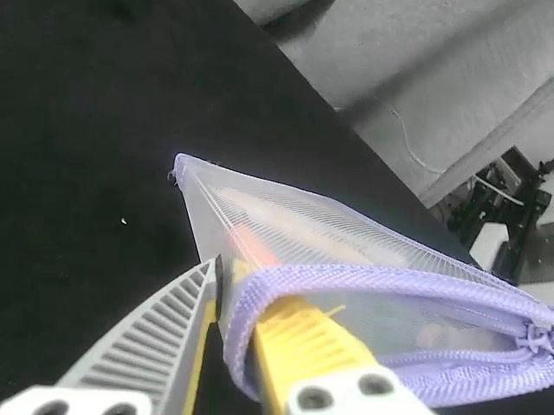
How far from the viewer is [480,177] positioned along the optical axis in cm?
148.9

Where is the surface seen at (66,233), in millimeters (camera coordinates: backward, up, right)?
(-297, -23, -151)

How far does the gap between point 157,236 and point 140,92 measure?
13.2 cm

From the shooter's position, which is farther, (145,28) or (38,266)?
(145,28)

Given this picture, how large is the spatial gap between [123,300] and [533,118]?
551 millimetres

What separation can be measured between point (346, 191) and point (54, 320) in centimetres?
27.8

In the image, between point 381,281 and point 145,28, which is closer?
point 381,281

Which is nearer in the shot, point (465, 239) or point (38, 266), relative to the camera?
point (38, 266)

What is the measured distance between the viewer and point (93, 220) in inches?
12.05

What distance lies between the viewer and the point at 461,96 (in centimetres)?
54.4

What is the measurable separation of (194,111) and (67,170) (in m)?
0.121

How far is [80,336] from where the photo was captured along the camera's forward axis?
0.926ft

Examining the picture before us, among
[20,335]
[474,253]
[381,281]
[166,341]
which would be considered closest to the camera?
[166,341]

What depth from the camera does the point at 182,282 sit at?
4.50 inches

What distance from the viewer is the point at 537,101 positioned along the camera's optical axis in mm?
507

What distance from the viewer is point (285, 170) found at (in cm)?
38.2

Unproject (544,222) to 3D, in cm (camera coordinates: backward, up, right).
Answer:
(-133.0, -6.9, 93.7)

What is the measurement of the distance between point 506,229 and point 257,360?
1.438 m

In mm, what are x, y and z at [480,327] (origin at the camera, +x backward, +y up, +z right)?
(-143, -45, 77)

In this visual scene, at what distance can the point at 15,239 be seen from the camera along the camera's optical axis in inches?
11.11

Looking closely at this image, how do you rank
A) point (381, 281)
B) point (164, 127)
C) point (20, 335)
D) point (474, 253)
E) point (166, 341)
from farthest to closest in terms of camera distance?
point (474, 253), point (164, 127), point (20, 335), point (381, 281), point (166, 341)

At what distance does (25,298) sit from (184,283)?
219mm

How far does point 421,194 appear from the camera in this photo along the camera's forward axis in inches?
26.08
